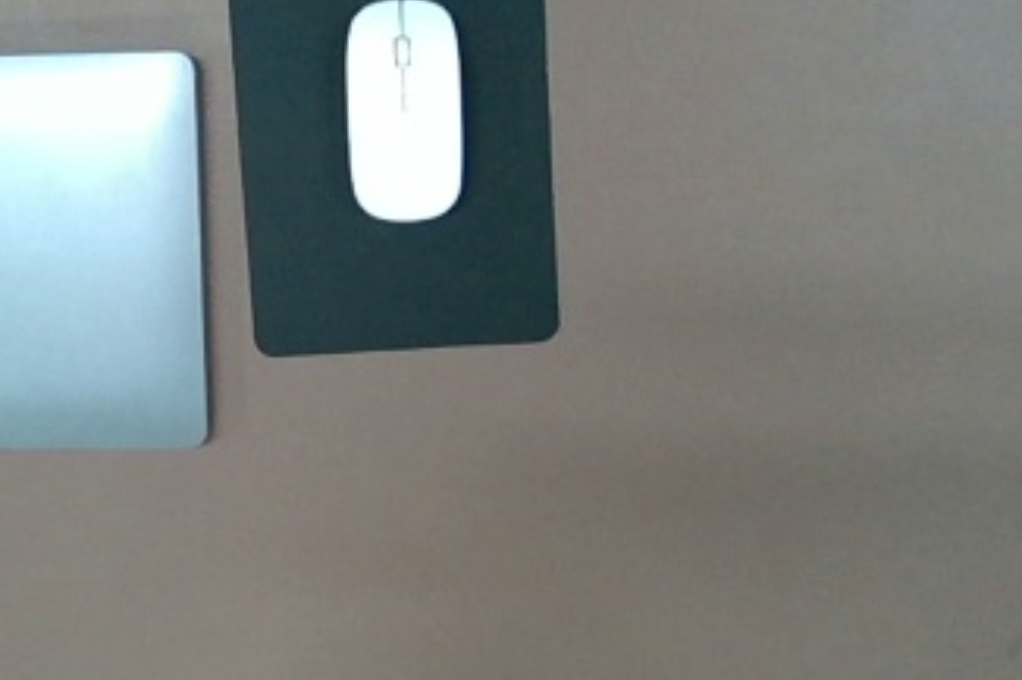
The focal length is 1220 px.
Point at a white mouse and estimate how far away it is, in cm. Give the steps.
Location: (402, 64)
Edges: (350, 112), (459, 107)
Size in the image = √((459 − 350)² + (112 − 107)²) = 109 px
Real size ≈ 5.6 cm
Distance = focal length × real size / size in the image = 1220 × 5.6 / 109 = 62.7 cm
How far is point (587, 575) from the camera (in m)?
0.671
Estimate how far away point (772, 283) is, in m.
0.646
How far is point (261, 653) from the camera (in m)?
0.685
